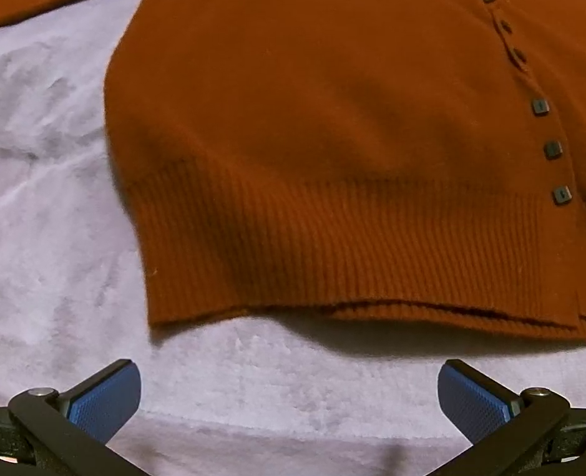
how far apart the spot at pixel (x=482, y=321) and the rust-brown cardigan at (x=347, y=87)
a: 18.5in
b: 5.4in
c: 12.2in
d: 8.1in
b
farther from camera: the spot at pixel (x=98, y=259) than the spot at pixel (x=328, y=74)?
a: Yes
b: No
b
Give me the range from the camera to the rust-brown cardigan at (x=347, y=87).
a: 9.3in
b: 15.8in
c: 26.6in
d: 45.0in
a
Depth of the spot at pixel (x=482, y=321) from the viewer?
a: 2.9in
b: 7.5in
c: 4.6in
b
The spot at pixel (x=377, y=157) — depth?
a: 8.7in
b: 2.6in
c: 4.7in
a
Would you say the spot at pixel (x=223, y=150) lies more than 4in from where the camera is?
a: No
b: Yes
b
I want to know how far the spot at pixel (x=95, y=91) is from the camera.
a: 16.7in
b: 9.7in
b
